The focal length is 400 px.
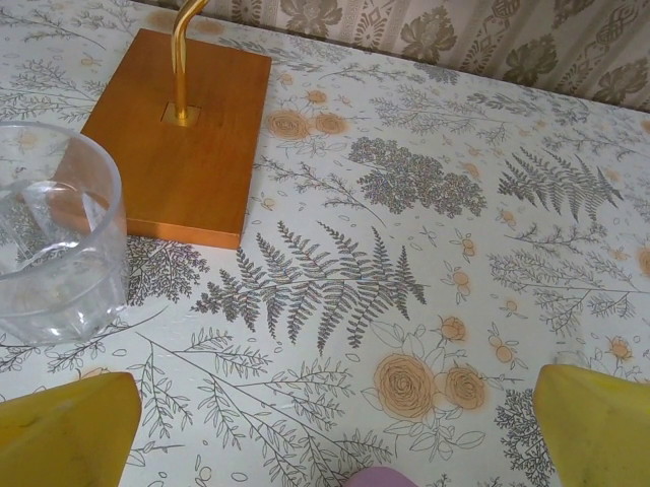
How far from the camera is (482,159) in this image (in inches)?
15.51

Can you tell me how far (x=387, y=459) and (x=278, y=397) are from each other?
2.73 inches

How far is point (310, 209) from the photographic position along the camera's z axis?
1.003 ft

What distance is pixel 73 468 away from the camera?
7.2 centimetres

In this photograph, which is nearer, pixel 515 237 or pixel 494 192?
pixel 515 237

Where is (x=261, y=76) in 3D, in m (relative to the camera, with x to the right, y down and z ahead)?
(-0.061, -0.152, 0.358)

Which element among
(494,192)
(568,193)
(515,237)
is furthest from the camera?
(568,193)

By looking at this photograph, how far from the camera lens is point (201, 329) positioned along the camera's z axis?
0.234 m

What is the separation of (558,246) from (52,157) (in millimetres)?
375

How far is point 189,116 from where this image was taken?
1.008ft

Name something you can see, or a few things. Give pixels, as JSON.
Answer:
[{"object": "clear glass", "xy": [51, 244]}, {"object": "mauve case", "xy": [381, 477]}]

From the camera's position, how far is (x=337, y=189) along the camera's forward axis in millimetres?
325

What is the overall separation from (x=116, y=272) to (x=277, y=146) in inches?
7.23

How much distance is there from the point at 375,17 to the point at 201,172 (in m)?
0.304

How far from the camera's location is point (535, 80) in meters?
0.517

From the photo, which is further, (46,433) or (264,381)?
(264,381)

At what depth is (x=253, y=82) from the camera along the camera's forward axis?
0.350 m

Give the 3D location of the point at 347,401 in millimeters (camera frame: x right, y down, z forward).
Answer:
(11, 92, 230)
